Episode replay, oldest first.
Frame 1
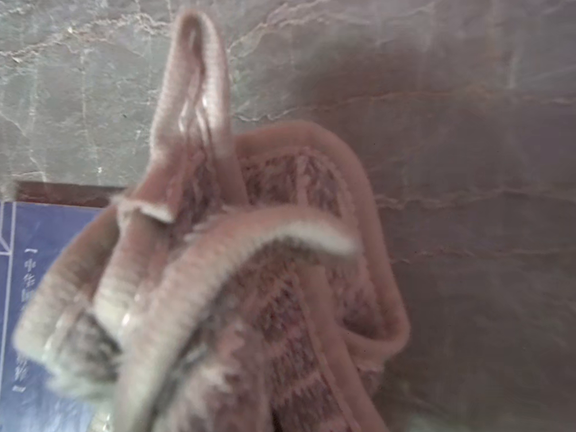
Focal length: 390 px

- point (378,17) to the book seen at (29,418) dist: 181 mm
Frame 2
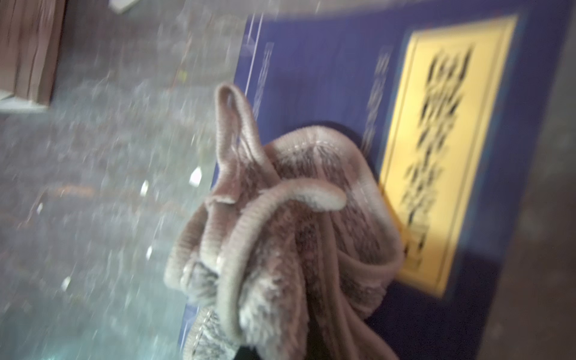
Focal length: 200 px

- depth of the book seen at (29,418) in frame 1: 131 mm
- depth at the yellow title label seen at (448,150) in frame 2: 73 mm
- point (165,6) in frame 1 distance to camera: 139 mm
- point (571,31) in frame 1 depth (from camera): 128 mm
